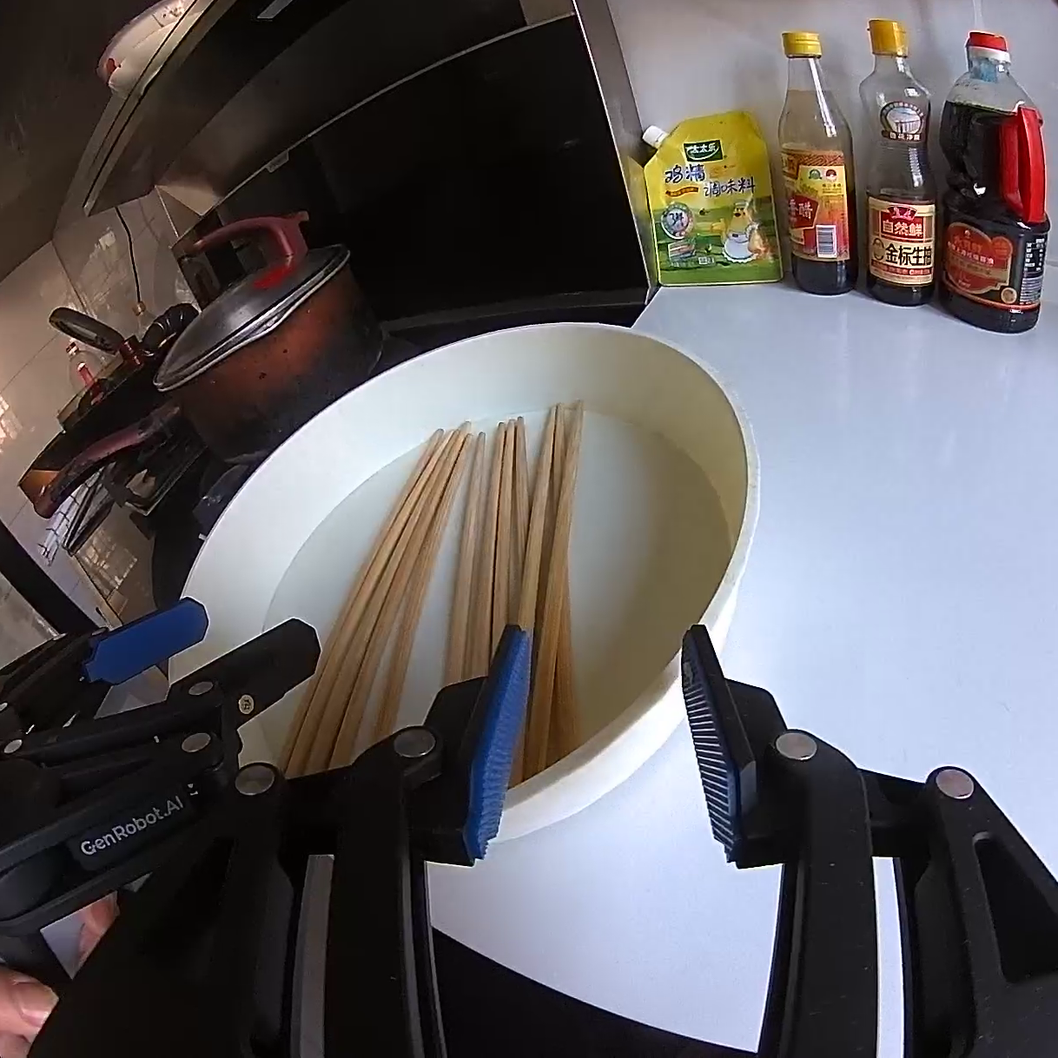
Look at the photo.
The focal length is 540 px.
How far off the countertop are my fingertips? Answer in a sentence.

The drop is 3.6 inches.

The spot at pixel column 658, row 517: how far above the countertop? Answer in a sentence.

Its height is 1.0 inches.

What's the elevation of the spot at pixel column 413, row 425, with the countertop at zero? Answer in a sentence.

Its height is 1.7 inches.

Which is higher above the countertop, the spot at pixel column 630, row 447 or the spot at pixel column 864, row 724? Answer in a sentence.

It's the spot at pixel column 630, row 447.

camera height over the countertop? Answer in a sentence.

The camera is at 8.2 inches.

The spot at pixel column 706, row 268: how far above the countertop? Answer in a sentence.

It's 0.8 inches up.

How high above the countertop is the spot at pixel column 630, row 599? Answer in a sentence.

Its height is 1.0 inches.

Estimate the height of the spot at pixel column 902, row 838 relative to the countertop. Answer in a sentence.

It's 4.7 inches up.

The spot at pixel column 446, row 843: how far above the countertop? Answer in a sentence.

It's 5.5 inches up.

